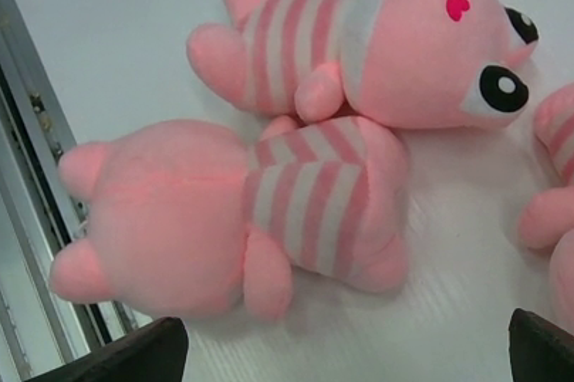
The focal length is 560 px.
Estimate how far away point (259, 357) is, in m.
0.334
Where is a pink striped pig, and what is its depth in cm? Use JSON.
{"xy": [411, 44], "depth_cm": 28.7}
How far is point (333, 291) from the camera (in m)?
0.340
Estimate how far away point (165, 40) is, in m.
0.404
